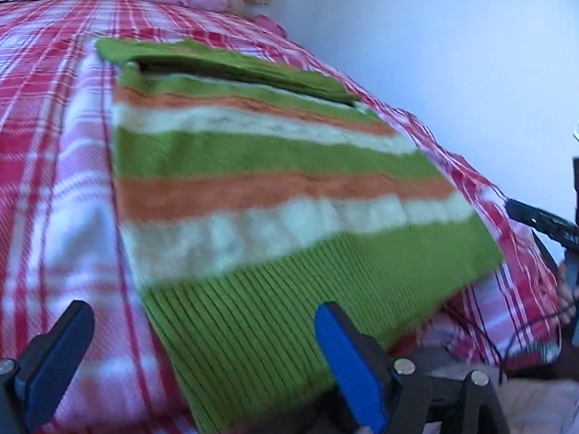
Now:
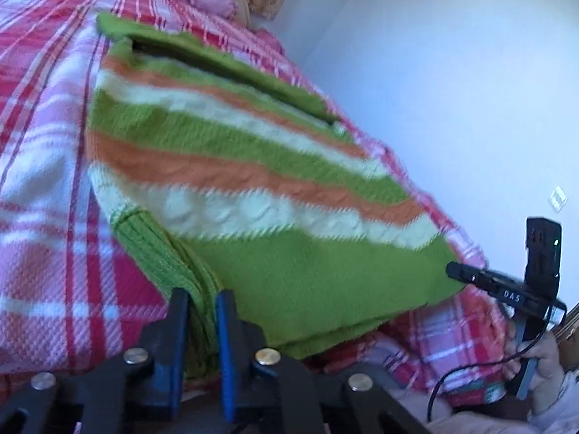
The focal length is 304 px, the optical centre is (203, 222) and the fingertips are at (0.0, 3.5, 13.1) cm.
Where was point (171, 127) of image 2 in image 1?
[198, 150]
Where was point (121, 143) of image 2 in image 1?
[152, 181]
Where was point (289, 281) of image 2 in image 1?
[346, 289]
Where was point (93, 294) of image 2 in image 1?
[157, 341]
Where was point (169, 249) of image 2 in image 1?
[225, 282]
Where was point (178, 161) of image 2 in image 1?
[212, 187]
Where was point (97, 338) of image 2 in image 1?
[169, 384]
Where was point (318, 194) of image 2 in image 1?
[355, 187]
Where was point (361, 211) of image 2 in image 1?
[400, 195]
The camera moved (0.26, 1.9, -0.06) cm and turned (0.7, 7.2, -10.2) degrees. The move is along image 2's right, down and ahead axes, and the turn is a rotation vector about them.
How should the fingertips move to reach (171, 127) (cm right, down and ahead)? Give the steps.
In image 1: (198, 150)
Lens distortion: too large to triangulate
Depth by eye ≈ 21.7 cm
Right of the camera ≈ -2.4 cm
Down from the camera ≈ -7.0 cm
Offset = (right, down, depth) - fingertips = (-2.4, -7.0, 21.7) - (0.0, 3.5, 13.1) = (-2.4, -10.5, 8.6) cm
If I closed now, would that point be between the fingertips? no
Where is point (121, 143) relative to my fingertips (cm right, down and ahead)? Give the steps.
In image 1: (152, 181)
Lens distortion: too large to triangulate
Depth by eye ≈ 18.0 cm
Right of the camera ≈ -5.1 cm
Down from the camera ≈ -4.9 cm
Offset = (right, down, depth) - fingertips = (-5.1, -4.9, 18.0) - (0.0, 3.5, 13.1) = (-5.1, -8.4, 4.9) cm
If I closed now, would that point be between the fingertips? no
